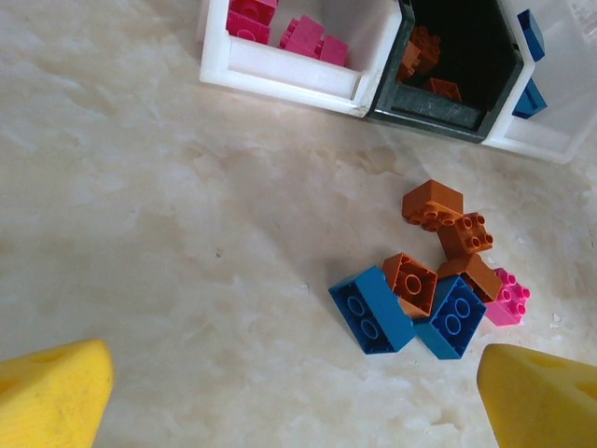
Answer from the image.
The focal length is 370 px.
1. In the camera's image, would moving the blue brick seen at <534, 35> straight to the left head it toward the blue lego seen at <382, 329>? Answer in JSON.
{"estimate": "yes"}
2. What sign is the orange brick seen at <434, 205>'s horizontal offset from centre if leftward counts as positive, negative or positive? Answer in JSON.
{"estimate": "negative"}
3. If a plate must go to the left of both the blue brick seen at <534, 35> and the blue lego seen at <382, 329> in the image, which one must it go beside, the blue brick seen at <534, 35> or the blue lego seen at <382, 329>? Answer in JSON.
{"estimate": "the blue lego"}
4. After rotating the image 180 degrees, would the orange brick seen at <434, 205> be shown lower than the blue brick seen at <534, 35>? Answer in JSON.
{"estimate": "no"}
5. Does dragging the orange brick seen at <434, 205> leftward take it away from the middle of the image? Answer in JSON.
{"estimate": "no"}
6. Suppose a lens blur is added that grows stronger with distance from the camera. Which of the blue brick seen at <534, 35> or the blue lego seen at <382, 329> would be more blurred? Answer in JSON.
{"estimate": "the blue brick"}
